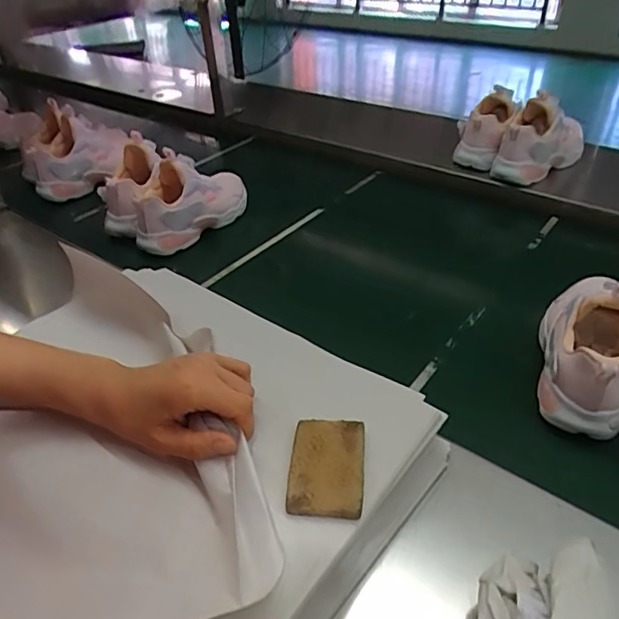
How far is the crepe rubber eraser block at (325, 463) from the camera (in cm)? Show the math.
Edge pixels: (325, 420), (325, 517)
Physical size across the line of sight ≈ 6.8 cm
Apparent size = 517 - 420 = 97 px
Focal length ≈ 520 px
Distance from the camera = focal length · physical size / apparent size = 520 · 6.8 / 97 = 36.5 cm
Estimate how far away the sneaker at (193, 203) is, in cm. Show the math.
Edge pixels: (134, 206), (246, 206)
Physical size across the line of sight ≈ 17.3 cm
Apparent size = 246 - 134 = 112 px
Distance from the camera = focal length · physical size / apparent size = 520 · 17.3 / 112 = 80.3 cm
